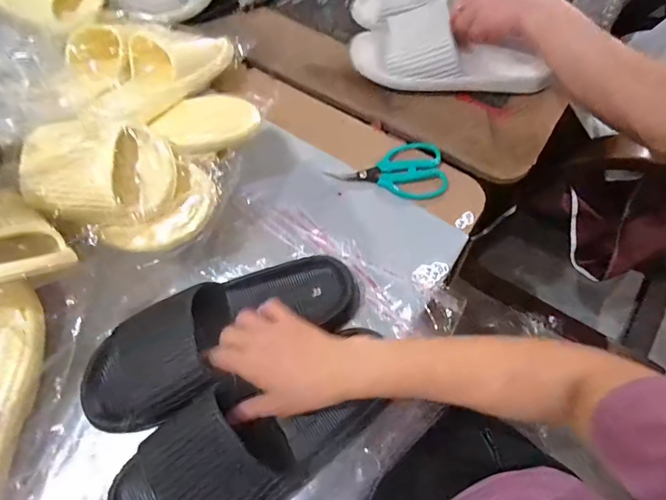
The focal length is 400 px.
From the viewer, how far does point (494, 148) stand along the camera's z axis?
0.540m

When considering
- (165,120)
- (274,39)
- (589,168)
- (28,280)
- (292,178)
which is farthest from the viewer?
(589,168)

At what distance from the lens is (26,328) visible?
1.288 feet

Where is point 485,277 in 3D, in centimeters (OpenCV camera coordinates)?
(47.7, 8.8, 120.6)

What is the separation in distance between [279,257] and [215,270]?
74 mm

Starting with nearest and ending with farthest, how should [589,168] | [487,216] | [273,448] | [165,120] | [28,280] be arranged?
1. [273,448]
2. [28,280]
3. [165,120]
4. [589,168]
5. [487,216]

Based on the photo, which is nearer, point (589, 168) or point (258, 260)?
point (258, 260)

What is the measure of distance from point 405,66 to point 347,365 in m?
0.432

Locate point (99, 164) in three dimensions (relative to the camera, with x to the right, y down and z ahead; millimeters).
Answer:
(-217, -78, 402)

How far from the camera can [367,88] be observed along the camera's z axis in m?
0.594

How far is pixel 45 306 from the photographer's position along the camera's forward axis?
405 millimetres

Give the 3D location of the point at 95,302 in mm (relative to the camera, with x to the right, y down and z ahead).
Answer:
(-242, 55, 431)

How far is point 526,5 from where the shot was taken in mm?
497

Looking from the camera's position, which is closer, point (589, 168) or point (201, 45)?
point (201, 45)

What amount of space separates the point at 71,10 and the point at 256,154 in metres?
0.393

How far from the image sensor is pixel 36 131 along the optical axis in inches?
16.93

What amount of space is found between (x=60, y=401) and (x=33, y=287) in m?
0.112

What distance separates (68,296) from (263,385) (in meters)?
0.226

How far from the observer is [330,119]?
572 mm

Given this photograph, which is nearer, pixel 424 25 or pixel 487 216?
pixel 424 25

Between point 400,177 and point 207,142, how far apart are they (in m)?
0.230

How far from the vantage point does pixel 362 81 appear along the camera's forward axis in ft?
1.958

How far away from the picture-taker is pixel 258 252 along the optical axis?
478 millimetres
